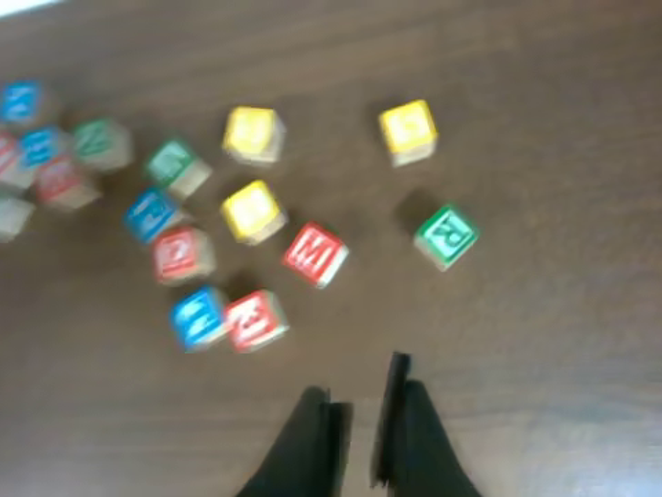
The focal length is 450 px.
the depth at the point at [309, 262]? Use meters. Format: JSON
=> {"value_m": 0.309}
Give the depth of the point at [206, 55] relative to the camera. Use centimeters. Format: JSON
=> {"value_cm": 39.1}
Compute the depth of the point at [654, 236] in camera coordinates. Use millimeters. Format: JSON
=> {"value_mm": 300}
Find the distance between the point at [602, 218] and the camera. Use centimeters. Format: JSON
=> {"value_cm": 30.9}
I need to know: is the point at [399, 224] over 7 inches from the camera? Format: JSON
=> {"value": true}
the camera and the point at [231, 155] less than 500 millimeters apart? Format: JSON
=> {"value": true}
